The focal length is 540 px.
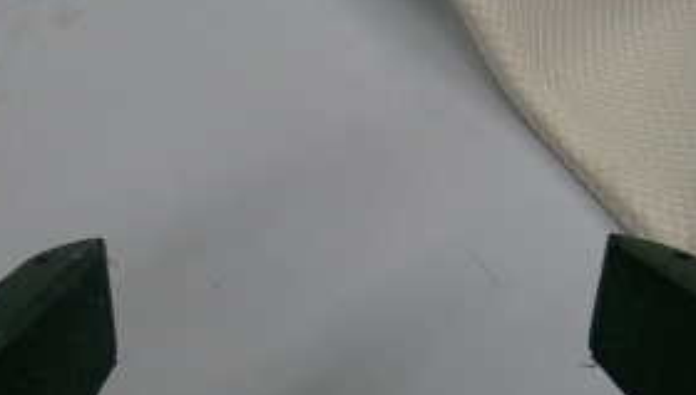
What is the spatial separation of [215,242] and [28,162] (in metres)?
0.084

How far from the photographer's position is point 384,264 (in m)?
0.164

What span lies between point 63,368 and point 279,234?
0.329 feet

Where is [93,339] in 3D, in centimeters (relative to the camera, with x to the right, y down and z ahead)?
(-4.0, 2.2, 8.1)

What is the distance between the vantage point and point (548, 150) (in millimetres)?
190

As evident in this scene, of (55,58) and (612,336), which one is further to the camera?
(55,58)

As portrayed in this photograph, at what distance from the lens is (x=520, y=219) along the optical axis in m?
0.173

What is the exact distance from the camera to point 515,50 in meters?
0.200

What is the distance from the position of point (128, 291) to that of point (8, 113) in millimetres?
105

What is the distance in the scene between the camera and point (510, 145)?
7.52 inches

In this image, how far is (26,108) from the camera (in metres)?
0.208

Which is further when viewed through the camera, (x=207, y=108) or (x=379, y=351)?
(x=207, y=108)

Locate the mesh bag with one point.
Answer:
[637, 68]

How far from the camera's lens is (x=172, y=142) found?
0.194 meters

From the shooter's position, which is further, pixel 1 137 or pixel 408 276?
pixel 1 137

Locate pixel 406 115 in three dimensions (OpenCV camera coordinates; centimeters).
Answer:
(2.0, -2.9, 19.9)

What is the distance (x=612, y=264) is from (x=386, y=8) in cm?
17.0

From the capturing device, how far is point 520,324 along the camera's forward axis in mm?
153
